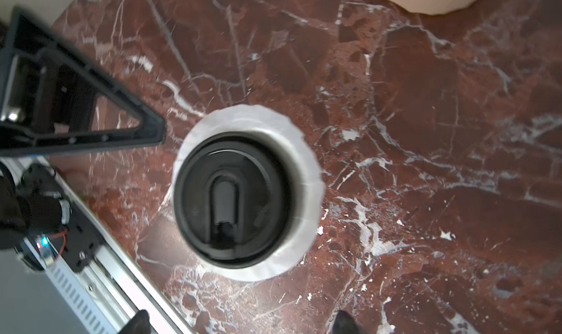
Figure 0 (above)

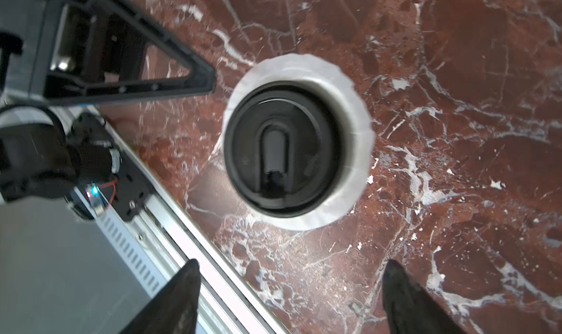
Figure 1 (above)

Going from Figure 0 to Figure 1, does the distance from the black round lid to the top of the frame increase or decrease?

decrease

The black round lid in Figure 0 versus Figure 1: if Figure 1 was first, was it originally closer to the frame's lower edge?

no

